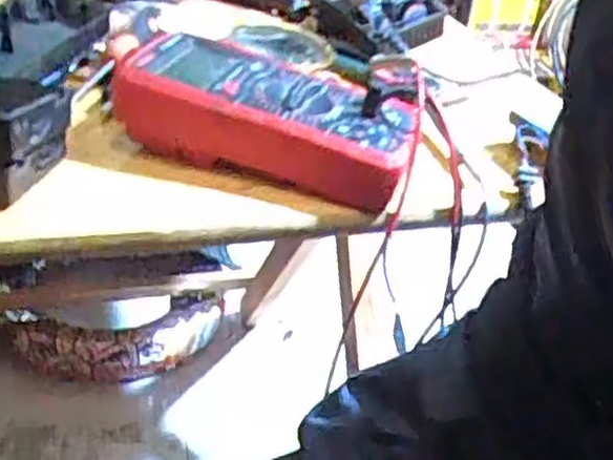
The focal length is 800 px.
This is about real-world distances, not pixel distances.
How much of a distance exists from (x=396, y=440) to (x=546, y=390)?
8.3cm

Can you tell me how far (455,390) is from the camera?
1.400 feet

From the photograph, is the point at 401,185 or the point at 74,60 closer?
the point at 401,185

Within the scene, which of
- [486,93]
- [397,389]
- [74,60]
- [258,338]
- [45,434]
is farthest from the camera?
[258,338]

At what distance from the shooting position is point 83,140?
50.3cm

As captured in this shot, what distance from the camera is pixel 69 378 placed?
1066 millimetres

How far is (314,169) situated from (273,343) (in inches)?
30.65

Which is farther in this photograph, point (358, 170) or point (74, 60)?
point (74, 60)

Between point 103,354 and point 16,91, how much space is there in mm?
659

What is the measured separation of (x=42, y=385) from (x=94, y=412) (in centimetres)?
7.7

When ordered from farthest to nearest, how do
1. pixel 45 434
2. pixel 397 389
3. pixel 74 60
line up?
pixel 45 434 > pixel 74 60 > pixel 397 389

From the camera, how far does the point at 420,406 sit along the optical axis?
1.405ft

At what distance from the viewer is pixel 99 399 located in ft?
3.49

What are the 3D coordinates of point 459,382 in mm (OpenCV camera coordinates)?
(82, 82, 428)

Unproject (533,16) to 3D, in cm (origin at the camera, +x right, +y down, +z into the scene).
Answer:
(52.8, -49.6, 185.2)

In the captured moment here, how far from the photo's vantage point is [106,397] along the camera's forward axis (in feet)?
3.50

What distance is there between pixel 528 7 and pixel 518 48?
0.10 metres

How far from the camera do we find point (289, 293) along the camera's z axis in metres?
1.19

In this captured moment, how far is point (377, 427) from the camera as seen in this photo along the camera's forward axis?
42.9cm

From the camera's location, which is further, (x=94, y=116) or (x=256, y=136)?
(x=94, y=116)

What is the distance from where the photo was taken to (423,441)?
423mm

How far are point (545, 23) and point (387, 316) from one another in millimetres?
1116

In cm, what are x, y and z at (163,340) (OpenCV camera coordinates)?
(-19.7, 15.2, 109.5)
